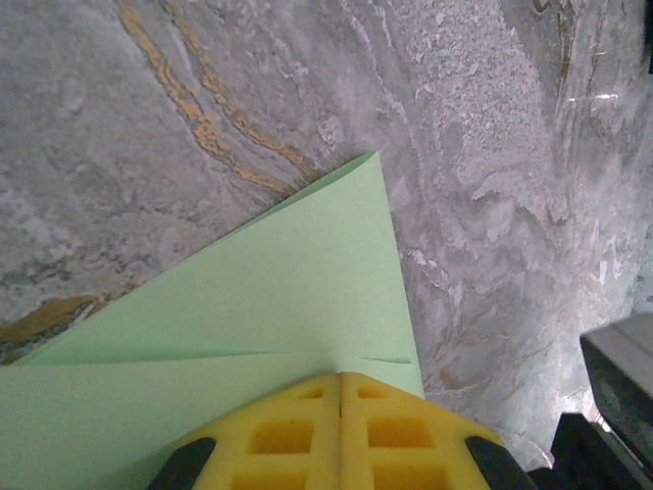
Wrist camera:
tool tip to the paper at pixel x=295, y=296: 3.0cm.
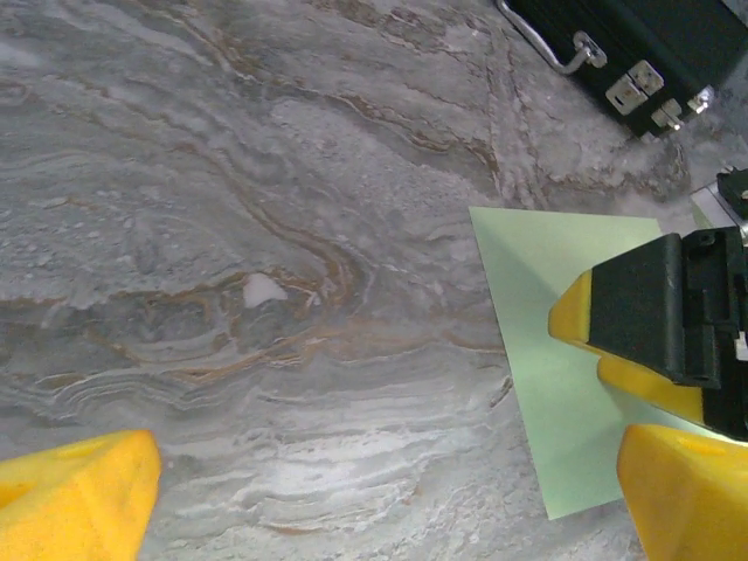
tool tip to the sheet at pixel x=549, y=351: 22.9cm.
